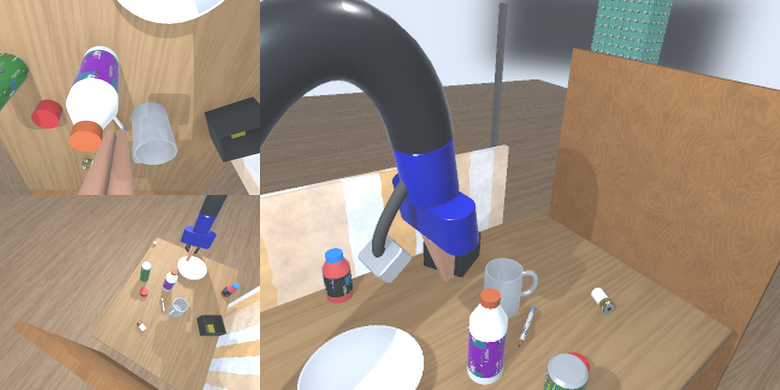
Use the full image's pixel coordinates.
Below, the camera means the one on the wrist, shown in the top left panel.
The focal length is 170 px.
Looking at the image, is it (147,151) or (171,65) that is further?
(147,151)

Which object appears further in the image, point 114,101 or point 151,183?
point 151,183

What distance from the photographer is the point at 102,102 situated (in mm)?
179

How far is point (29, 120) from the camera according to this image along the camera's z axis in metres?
0.360

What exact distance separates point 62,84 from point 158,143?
21.3 centimetres

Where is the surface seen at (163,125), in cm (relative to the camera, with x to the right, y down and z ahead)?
(5.7, 4.8, 29.8)

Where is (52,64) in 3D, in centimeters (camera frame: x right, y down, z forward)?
(-12.6, -5.4, 28.5)

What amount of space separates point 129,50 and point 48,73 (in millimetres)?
143

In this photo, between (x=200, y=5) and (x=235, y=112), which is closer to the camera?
(x=200, y=5)

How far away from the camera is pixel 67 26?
25.0cm

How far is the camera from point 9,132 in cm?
38.0

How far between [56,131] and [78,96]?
9.60 inches

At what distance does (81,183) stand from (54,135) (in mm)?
222

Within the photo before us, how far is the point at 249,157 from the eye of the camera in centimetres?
61.4

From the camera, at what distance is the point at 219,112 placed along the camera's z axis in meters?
0.351

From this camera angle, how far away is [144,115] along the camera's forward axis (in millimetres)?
318

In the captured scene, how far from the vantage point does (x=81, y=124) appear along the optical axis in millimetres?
159
